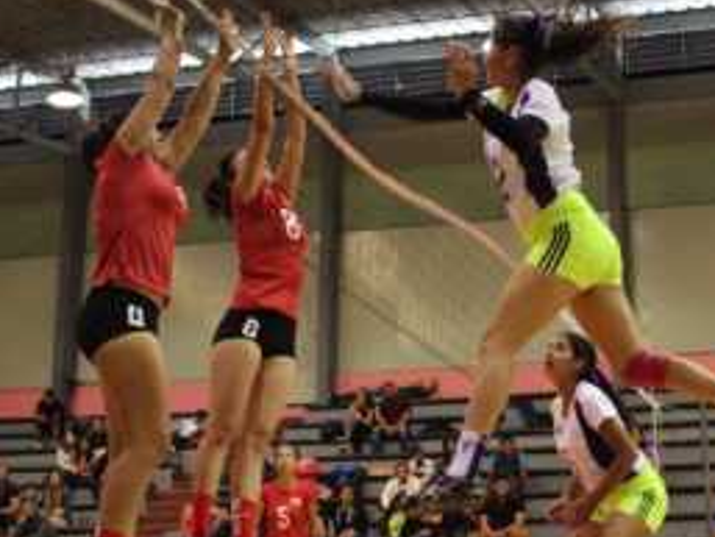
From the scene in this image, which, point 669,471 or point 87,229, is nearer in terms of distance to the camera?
point 669,471

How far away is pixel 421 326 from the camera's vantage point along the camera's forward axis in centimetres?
2232

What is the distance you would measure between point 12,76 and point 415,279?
24.0ft

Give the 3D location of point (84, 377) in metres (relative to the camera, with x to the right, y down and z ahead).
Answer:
(-4.39, 1.76, 24.50)

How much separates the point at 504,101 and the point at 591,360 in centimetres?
178

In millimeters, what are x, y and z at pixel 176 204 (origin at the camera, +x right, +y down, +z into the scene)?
(-687, -245, 5766)

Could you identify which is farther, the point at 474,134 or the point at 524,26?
the point at 474,134

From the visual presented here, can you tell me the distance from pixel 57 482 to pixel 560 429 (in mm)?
13045

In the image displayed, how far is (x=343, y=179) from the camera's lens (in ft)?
76.8

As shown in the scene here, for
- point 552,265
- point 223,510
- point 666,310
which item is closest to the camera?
point 552,265

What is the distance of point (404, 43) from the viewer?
2237cm

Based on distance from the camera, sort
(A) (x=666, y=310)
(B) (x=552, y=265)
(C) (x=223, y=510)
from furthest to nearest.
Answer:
(A) (x=666, y=310) → (C) (x=223, y=510) → (B) (x=552, y=265)

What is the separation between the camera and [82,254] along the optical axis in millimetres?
24671

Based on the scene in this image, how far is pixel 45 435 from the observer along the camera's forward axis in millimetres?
21678

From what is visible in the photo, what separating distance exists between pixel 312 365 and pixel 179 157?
1672 cm

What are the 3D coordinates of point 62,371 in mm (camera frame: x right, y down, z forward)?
(-4689, 1648, 24210)

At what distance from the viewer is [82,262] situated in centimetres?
2467

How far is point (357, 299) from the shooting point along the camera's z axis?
74.8 feet

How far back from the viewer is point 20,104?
961 inches

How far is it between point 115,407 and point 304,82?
1822 centimetres

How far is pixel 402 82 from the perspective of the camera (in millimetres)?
22515

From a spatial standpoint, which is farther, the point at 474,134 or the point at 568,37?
the point at 474,134

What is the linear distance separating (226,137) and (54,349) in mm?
4524
